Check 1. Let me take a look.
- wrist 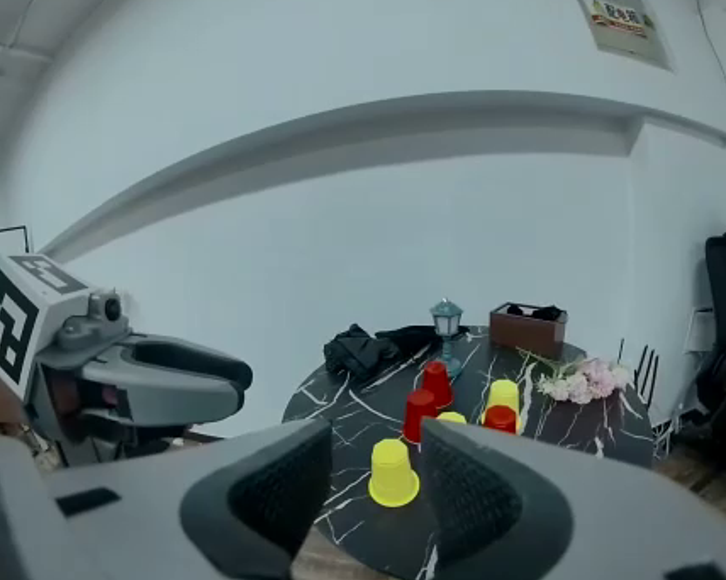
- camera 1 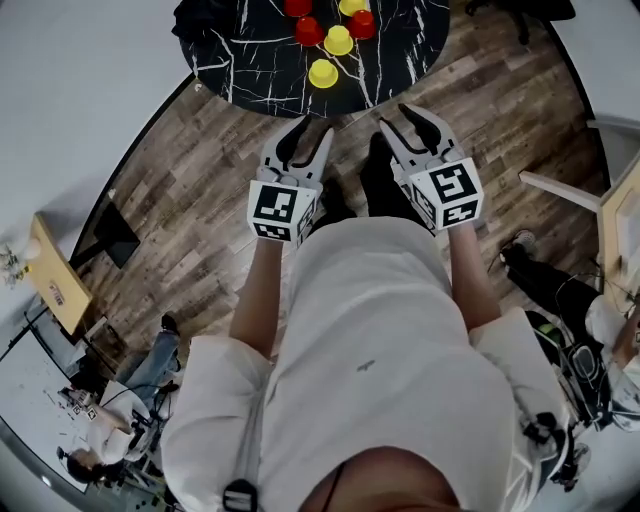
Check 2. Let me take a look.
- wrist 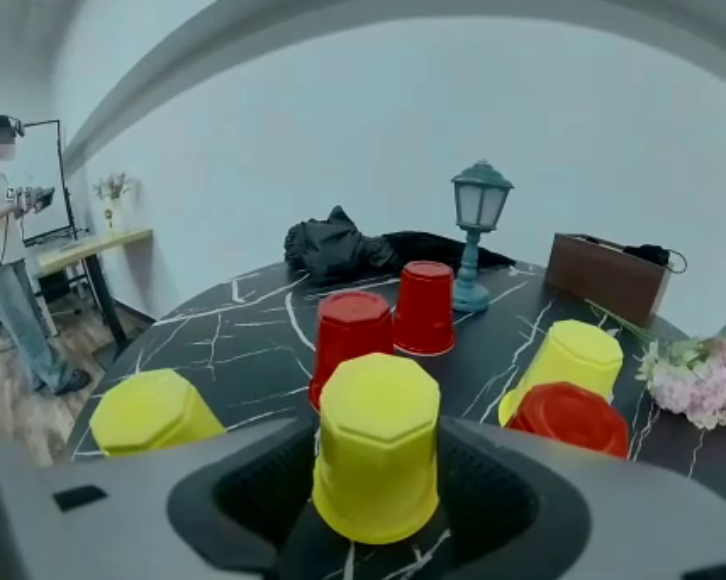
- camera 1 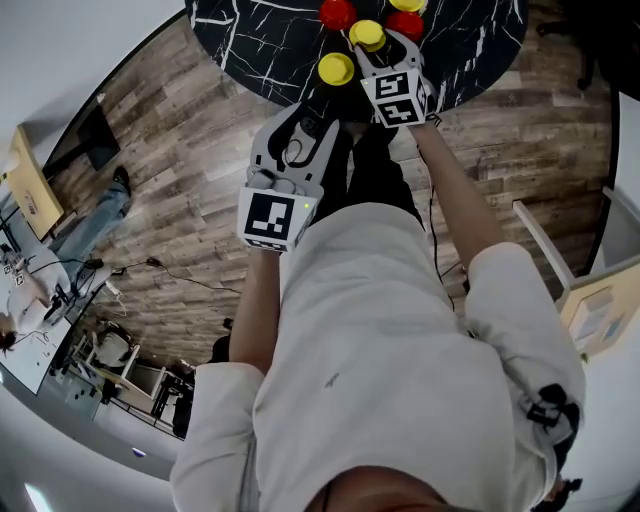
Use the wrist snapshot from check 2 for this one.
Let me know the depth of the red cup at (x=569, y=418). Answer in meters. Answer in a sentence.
The red cup at (x=569, y=418) appears at a camera distance of 0.075 metres.

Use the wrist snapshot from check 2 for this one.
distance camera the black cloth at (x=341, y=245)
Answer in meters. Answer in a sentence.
By my estimate, the black cloth at (x=341, y=245) is 0.426 metres from the camera.

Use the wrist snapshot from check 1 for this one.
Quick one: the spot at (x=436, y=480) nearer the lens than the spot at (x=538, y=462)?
No.

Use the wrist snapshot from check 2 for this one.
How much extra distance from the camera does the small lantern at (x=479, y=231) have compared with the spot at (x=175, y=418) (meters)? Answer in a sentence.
The difference in camera distance, the small lantern at (x=479, y=231) minus the spot at (x=175, y=418), is 0.216 metres.

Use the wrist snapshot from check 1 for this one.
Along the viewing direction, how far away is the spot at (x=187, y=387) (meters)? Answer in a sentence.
The camera is separated from the spot at (x=187, y=387) by 0.125 metres.

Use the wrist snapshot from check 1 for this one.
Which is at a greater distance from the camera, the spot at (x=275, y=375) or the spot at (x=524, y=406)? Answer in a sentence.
Depth comparison of the spot at (x=275, y=375) and the spot at (x=524, y=406): the farther is the spot at (x=275, y=375).

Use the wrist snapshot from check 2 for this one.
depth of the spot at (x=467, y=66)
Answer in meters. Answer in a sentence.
The spot at (x=467, y=66) has a depth from the camera of 0.470 metres.

